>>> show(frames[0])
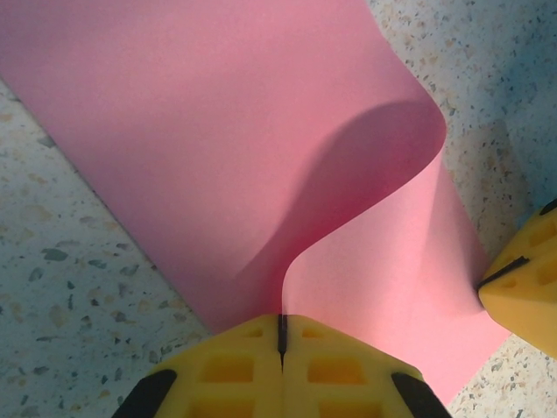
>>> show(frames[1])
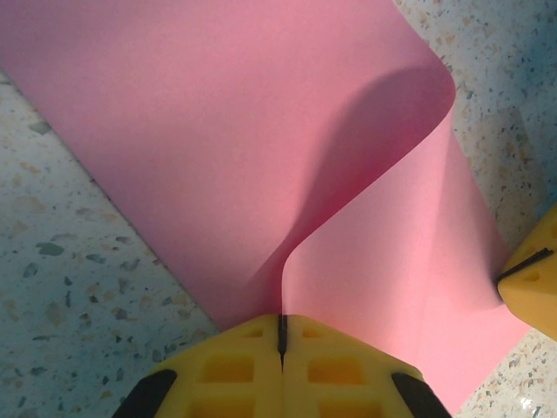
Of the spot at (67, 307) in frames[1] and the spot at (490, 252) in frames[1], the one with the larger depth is the spot at (490, 252) in frames[1].
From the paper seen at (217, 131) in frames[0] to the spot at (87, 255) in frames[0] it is 45 millimetres.
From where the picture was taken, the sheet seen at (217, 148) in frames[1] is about 85 millimetres away.
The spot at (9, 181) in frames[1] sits 71 millimetres from the camera.
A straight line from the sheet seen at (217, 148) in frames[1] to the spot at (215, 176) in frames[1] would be 7 millimetres long.
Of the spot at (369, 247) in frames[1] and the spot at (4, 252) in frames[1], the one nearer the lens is the spot at (4, 252) in frames[1].
